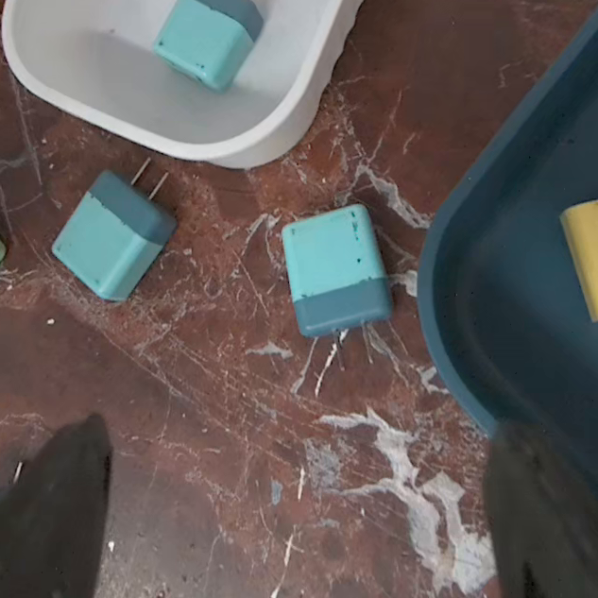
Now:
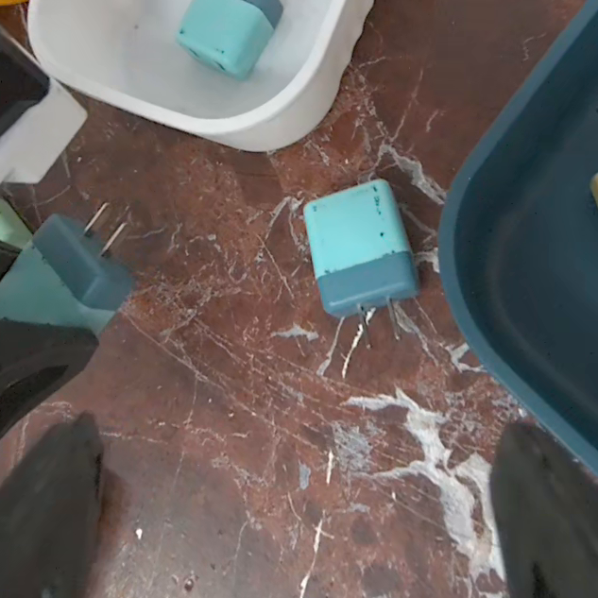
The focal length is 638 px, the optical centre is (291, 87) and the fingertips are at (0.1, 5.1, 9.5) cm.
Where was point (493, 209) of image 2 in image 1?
[469, 238]
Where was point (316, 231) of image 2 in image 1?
[294, 254]
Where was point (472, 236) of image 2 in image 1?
[447, 266]
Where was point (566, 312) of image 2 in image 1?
[533, 341]
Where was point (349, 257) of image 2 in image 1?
[327, 282]
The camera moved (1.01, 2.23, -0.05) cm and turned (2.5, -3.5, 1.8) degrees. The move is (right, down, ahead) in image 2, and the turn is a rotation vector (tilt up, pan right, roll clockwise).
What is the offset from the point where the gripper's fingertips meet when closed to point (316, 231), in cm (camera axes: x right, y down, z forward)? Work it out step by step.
Match in image 1: (294, 254)
Lens distortion: small
With the camera's turn undone = (294, 254) rotated by (-2.5, 3.5, -1.8) degrees = (339, 284)
Parallax in y = 284 − 231 = 53 px
Pixels from centre = 284 − 87 = 197 px
Depth = (focal length × move down − pixels from centre × move ahead) / parallax = (638 × 2.23 − 197 × (-0.05)) / 53 = (1422.74 − (-9.85)) / 53 = 1432.59 / 53 = 27.0 cm
Right of the camera ≈ 1.1 cm
Down from the camera ≈ 5.7 cm
Offset = (right, down, depth) − fingertips = (1.1, 5.7, 27.0) − (0.1, 5.1, 9.5) = (1.0, 0.6, 17.5) cm
Between the fingers? no
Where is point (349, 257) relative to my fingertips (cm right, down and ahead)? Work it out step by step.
Match in image 1: (327, 282)
Lens distortion: small
With the camera's turn undone = (327, 282) rotated by (-2.5, 3.5, -1.8) degrees = (374, 312)
Parallax in y = 312 − 257 = 55 px
Pixels from centre = 312 − 87 = 225 px
Depth = (focal length × move down − pixels from centre × move ahead) / parallax = (638 × 2.23 − 225 × (-0.05)) / 55 = (1422.74 − (-11.25)) / 55 = 1433.99 / 55 = 26.1 cm
Right of the camera ≈ 2.4 cm
Down from the camera ≈ 6.5 cm
Offset = (right, down, depth) − fingertips = (2.4, 6.5, 26.1) − (0.1, 5.1, 9.5) = (2.3, 1.4, 16.6) cm
Between the fingers? no
